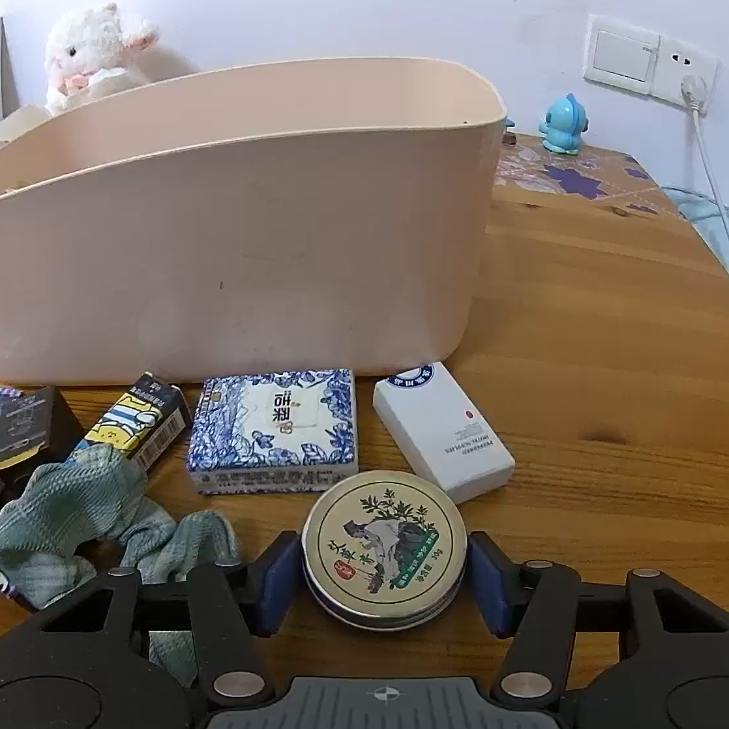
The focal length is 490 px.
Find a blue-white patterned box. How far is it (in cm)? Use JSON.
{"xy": [276, 432], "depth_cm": 17.4}
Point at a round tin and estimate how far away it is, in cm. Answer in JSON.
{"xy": [384, 538], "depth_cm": 13.2}
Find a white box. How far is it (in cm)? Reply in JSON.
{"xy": [439, 429], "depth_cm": 18.4}
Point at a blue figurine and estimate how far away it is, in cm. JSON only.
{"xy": [565, 117], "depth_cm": 41.3}
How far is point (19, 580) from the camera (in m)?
0.118
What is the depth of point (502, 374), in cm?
22.5
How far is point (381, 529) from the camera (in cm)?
13.4
